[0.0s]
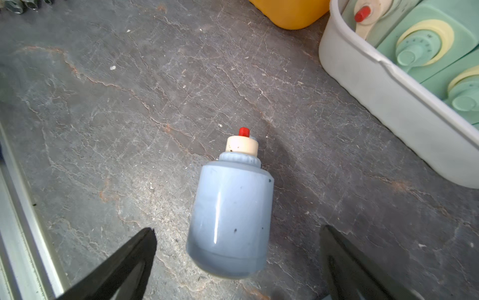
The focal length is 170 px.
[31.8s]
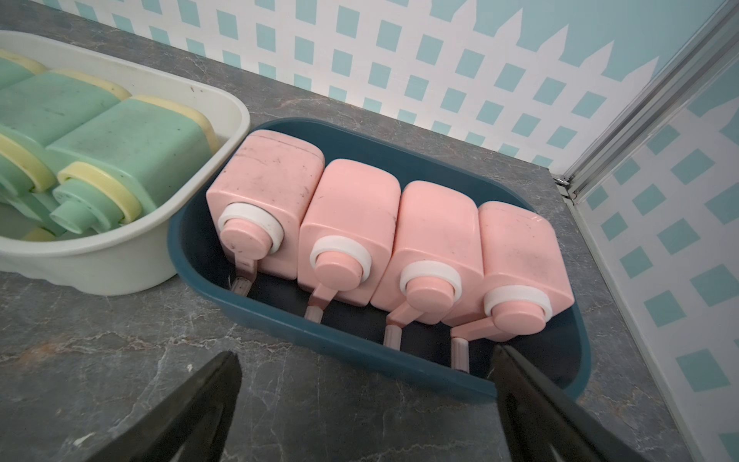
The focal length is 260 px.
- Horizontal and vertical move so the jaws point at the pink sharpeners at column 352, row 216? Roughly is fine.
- Move 1 cm to the left and 2 cm up to align with the pink sharpeners at column 352, row 216.
